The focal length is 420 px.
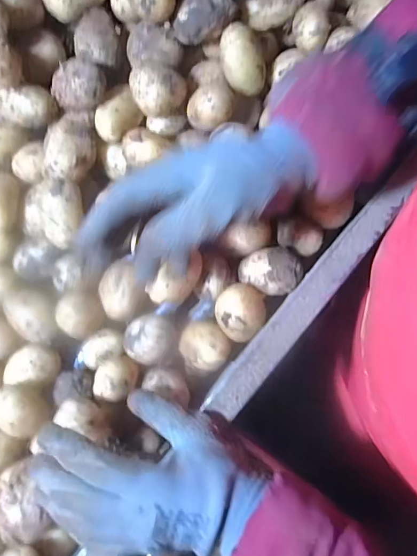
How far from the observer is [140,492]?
0.956ft

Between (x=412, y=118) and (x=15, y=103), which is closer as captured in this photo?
(x=412, y=118)

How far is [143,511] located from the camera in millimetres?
292

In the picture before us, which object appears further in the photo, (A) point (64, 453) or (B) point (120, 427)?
(B) point (120, 427)

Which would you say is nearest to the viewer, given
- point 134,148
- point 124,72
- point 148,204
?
point 148,204

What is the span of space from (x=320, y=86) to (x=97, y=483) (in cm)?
30.3

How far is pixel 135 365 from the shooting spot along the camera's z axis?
38.8cm

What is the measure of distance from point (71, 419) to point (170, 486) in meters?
0.097

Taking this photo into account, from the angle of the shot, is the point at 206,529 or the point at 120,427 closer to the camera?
the point at 206,529

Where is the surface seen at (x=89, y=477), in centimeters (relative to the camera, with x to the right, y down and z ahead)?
(-7.9, 13.2, 28.9)

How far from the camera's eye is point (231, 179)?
271 mm

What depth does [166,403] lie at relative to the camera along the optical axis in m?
0.338

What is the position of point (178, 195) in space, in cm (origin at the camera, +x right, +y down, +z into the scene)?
(-2.1, -5.7, 28.3)

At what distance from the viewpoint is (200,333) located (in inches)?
15.26

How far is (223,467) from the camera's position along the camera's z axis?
1.025 feet

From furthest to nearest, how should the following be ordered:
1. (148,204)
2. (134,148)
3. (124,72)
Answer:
(124,72) → (134,148) → (148,204)

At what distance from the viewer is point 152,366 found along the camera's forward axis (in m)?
0.389

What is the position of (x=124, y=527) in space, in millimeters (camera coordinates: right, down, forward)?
(-58, 171, 299)

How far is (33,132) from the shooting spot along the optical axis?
1.415 ft

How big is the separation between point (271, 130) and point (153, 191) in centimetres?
9.2

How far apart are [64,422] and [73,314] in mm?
89

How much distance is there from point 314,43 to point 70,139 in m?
0.248

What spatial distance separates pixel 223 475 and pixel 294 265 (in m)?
0.183
